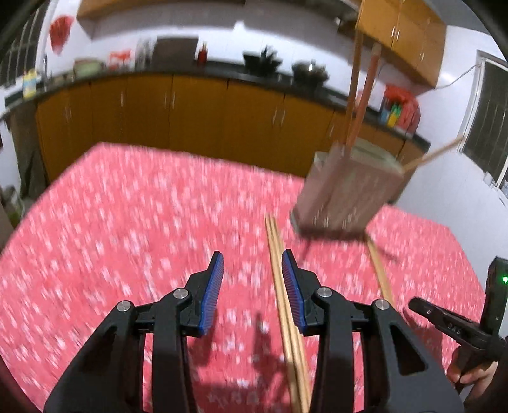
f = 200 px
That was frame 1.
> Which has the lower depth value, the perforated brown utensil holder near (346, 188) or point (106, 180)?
the perforated brown utensil holder near (346, 188)
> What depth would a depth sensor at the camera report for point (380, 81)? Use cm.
143.6cm
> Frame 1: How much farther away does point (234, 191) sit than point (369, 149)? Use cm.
7.3cm
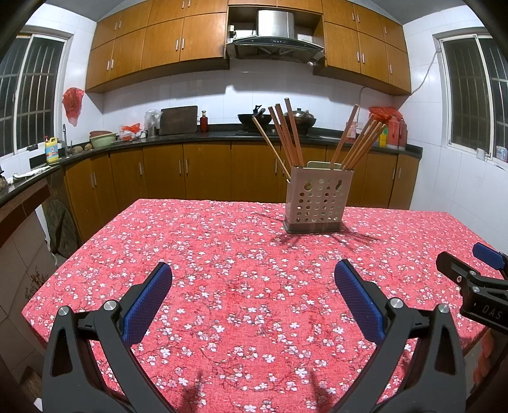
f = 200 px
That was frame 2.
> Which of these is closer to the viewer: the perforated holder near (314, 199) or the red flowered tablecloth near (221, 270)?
the red flowered tablecloth
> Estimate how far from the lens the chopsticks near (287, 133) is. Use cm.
31.2cm
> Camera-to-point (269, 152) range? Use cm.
146.1cm
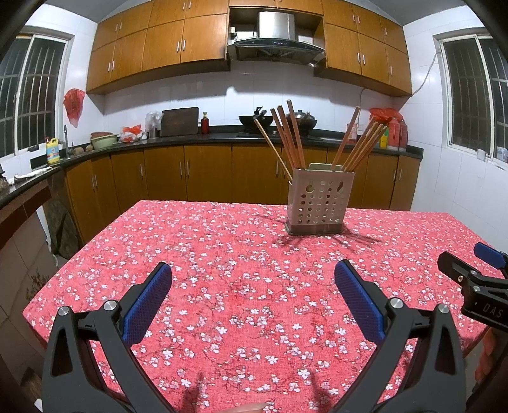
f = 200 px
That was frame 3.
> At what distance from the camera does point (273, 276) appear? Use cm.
29.2cm
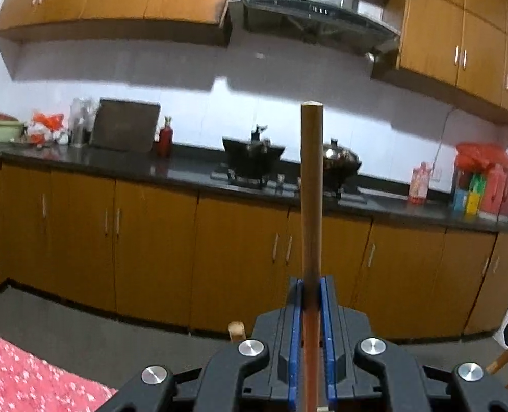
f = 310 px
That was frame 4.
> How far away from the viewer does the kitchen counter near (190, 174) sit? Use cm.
140.5cm
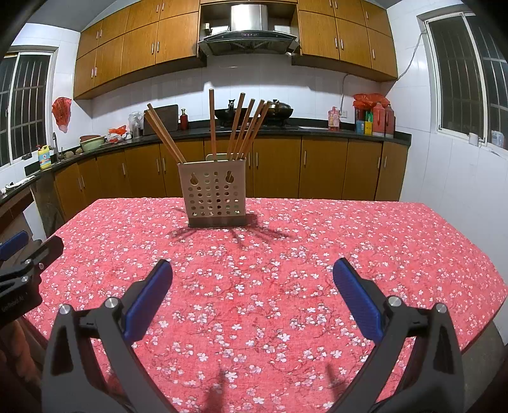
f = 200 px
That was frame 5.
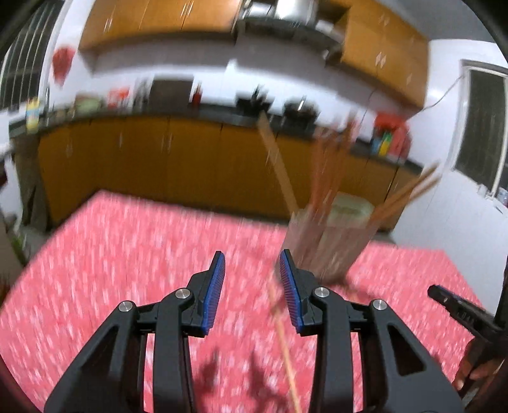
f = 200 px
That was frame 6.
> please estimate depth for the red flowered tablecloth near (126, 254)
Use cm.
28.0cm
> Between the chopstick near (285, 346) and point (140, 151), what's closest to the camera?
the chopstick near (285, 346)
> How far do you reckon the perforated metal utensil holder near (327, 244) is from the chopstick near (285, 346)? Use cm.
15.4cm
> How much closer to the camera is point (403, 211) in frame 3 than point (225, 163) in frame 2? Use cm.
93.2cm
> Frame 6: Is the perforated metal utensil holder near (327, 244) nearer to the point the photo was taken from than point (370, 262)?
yep
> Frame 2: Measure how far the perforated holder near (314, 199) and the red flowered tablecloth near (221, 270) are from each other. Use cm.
22.4cm
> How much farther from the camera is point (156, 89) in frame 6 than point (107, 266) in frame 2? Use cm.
118.8cm
